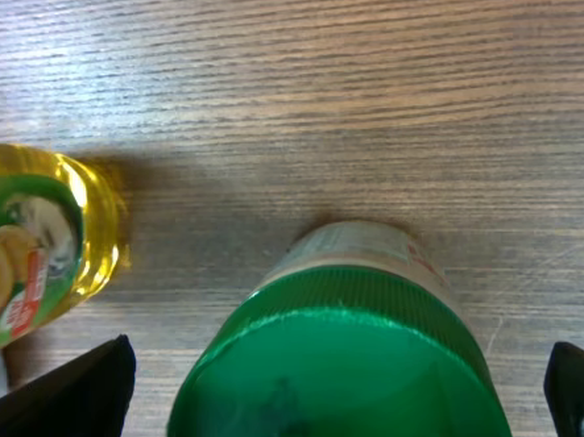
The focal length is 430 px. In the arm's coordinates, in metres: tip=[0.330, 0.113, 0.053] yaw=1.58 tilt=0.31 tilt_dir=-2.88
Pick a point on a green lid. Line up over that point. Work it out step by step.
Green lid: pixel (342, 359)
Going straight down, the gripper lands at: (338, 362)
Offset right in the picture ≈ 0.002 m
Offset up in the picture ≈ 0.010 m
Picture right, in the arm's axes = (cos(yaw), sin(yaw)) = (cos(1.58), sin(1.58)) = (-0.009, 1.000)
Picture up, in the arm's axes = (-sin(yaw), cos(yaw)) = (-1.000, -0.009)
Move = offset right × picture right + offset up × picture up = 0.002 × (-0.009, 1.000) + 0.010 × (-1.000, -0.009) = (-0.010, 0.002) m
Target = tip + move = (0.330, 0.113) + (-0.010, 0.002) = (0.320, 0.115) m
Length of the move = √((-0.010)² + 0.002²) = 0.010 m
Lined up before the move (within 0.02 m)? 0.010 < 0.02, so yes
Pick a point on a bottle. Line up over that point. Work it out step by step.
Bottle: pixel (23, 211)
Going straight down, the gripper lands at: (338, 362)
Offset right in the picture ≈ -0.095 m
Offset up in the picture ≈ 0.028 m
Picture right, in the arm's axes = (cos(yaw), sin(yaw)) = (cos(1.58), sin(1.58)) = (-0.009, 1.000)
Picture up, in the arm's axes = (-sin(yaw), cos(yaw)) = (-1.000, -0.009)
Move = offset right × picture right + offset up × picture up = -0.095 × (-0.009, 1.000) + 0.028 × (-1.000, -0.009) = (-0.027, -0.095) m
Target = tip + move = (0.330, 0.113) + (-0.027, -0.095) = (0.303, 0.018) m
Length of the move = √((-0.027)² + (-0.095)²) = 0.099 m
Lined up before the move (within 0.02 m)? 0.099 ≥ 0.02, so no
